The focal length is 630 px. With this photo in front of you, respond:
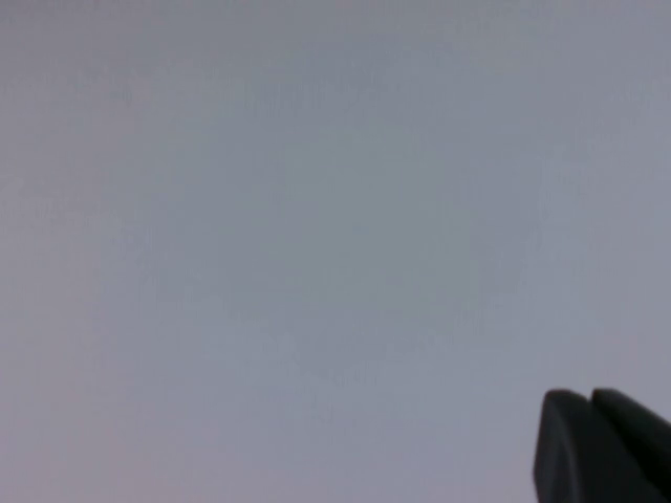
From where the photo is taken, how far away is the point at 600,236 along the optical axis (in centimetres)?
33.1

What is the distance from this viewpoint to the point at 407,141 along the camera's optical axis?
0.334 metres

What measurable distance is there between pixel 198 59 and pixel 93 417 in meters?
0.201

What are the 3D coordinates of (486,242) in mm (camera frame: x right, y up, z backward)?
(81, 13, -335)

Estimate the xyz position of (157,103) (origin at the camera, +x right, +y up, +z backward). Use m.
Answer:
(-0.093, 0.087, -0.339)

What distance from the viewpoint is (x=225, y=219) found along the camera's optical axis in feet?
1.116

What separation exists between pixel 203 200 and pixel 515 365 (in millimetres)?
187

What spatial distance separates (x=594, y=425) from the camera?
98 mm

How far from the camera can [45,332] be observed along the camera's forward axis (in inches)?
13.70

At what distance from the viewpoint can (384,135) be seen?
33.5 centimetres

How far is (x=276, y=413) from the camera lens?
344mm

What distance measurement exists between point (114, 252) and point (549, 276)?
23.1cm

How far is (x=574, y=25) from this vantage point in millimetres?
328

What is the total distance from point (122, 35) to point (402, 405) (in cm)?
24.6

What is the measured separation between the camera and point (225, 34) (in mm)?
335

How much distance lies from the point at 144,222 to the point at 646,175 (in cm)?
26.3

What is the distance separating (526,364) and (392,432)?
3.13 inches

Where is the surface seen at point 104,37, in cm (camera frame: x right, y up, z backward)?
(-12.1, 12.1, -33.9)
